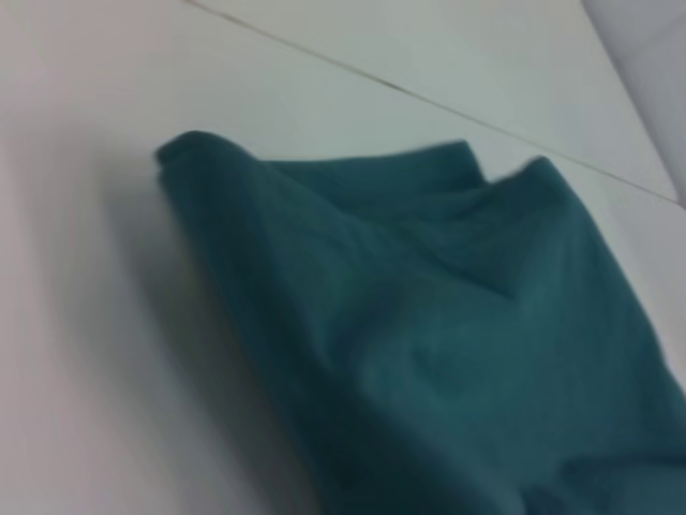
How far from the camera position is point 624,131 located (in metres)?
0.66

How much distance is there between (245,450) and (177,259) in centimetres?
6.5

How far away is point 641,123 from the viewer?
2.383 feet

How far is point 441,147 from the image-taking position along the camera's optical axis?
367mm

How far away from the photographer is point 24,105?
0.670 feet

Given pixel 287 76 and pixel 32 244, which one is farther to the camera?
pixel 287 76

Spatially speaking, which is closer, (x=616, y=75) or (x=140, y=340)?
(x=140, y=340)

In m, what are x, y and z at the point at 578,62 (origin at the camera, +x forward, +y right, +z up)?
(0.664, 0.244, 0.200)

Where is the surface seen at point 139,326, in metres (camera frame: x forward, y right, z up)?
(0.194, -0.058, -0.019)

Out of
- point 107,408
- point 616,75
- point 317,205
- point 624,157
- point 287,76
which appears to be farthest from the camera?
point 616,75

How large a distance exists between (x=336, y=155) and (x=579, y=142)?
0.33 metres

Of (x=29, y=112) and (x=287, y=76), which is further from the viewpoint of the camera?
(x=287, y=76)

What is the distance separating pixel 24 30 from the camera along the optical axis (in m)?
0.22

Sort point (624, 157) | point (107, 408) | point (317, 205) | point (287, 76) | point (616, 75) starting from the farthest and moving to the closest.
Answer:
point (616, 75) > point (624, 157) > point (287, 76) > point (317, 205) > point (107, 408)

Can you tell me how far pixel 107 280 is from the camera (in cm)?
19.4

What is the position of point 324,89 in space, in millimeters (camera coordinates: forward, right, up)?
(324, -6, 85)

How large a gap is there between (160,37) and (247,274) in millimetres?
116

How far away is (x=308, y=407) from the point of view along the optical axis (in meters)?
0.20

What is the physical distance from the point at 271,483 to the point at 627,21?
0.74 m

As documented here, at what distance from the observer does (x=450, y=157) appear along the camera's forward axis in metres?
0.37

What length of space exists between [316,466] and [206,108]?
0.14m

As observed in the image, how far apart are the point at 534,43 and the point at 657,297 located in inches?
9.92

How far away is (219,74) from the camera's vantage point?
0.28 m
